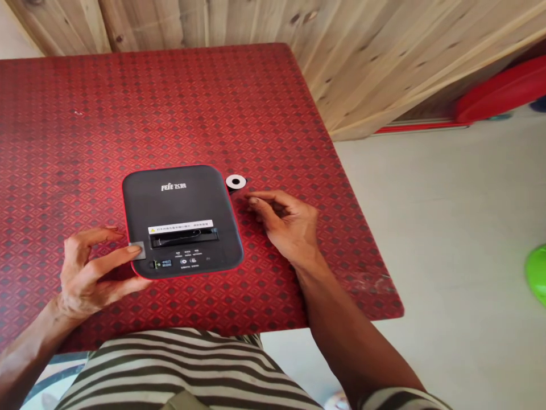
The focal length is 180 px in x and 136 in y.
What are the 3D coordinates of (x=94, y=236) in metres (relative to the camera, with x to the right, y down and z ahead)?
(-0.169, 0.045, 0.133)

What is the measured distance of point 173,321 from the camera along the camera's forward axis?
235 mm

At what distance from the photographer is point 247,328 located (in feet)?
0.950

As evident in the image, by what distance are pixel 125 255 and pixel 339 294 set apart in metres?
0.274

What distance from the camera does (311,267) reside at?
0.984ft

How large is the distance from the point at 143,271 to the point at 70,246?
86mm

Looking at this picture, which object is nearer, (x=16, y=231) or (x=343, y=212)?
(x=16, y=231)

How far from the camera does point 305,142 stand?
16.77 inches

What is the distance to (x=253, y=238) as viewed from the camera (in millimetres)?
326

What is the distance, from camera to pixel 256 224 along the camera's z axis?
1.099ft

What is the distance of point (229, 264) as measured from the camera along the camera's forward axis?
0.199 m

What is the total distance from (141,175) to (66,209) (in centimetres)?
17.6

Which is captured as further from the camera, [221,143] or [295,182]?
[295,182]

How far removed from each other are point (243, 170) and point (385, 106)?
3.858 feet

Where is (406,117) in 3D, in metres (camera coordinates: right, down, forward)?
(0.815, -0.813, 1.932)

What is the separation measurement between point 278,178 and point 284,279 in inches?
8.69

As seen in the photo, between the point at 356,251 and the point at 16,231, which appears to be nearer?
the point at 16,231

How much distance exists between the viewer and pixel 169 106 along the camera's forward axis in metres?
0.311

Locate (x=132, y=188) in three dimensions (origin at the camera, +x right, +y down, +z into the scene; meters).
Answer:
(-0.139, -0.025, 0.161)

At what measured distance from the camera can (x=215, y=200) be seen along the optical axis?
0.678 ft

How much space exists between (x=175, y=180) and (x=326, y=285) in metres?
0.259
